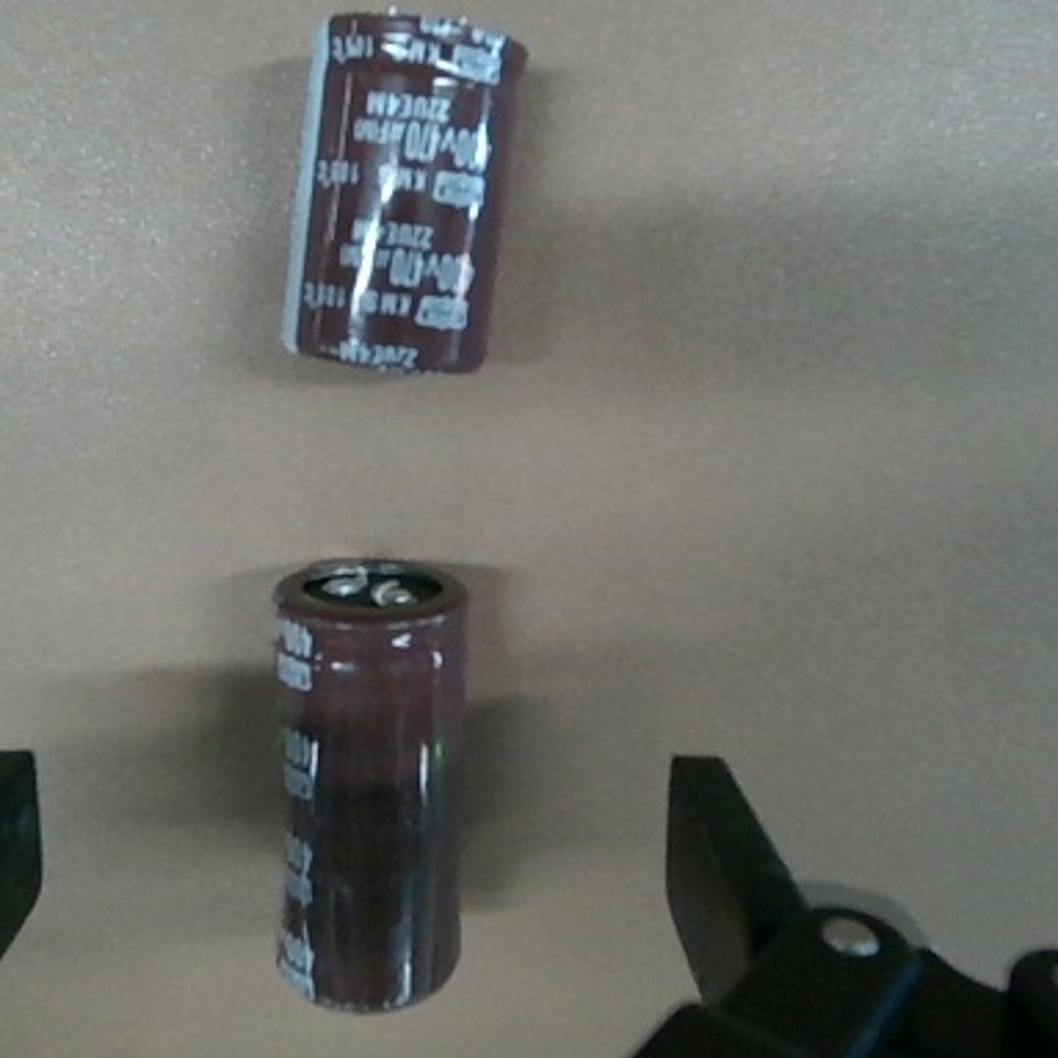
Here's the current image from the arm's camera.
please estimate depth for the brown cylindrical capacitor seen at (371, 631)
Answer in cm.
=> The camera is separated from the brown cylindrical capacitor seen at (371, 631) by 15.1 cm.
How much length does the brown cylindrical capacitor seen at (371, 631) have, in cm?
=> Judging from the image, the brown cylindrical capacitor seen at (371, 631) is about 6.6 cm long.
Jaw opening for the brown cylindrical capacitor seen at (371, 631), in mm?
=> Edge to edge, the brown cylindrical capacitor seen at (371, 631) spans 26 mm.
